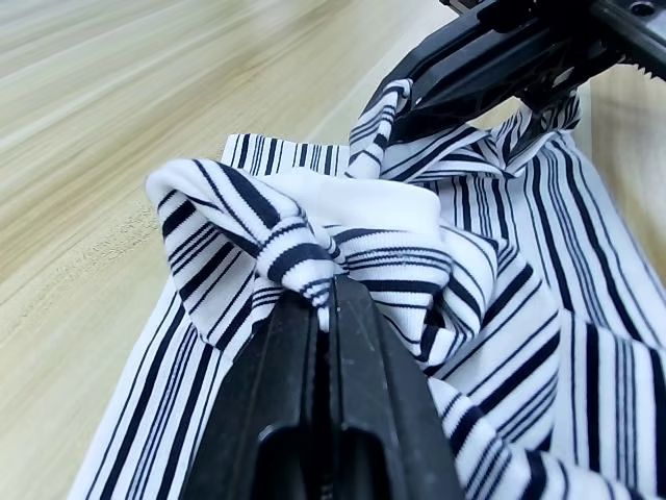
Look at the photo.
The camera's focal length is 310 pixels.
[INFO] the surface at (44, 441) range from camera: 10 cm
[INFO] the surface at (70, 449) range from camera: 10 cm
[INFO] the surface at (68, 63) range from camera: 31 cm
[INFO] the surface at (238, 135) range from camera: 21 cm
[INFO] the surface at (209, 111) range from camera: 24 cm
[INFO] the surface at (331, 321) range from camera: 7 cm
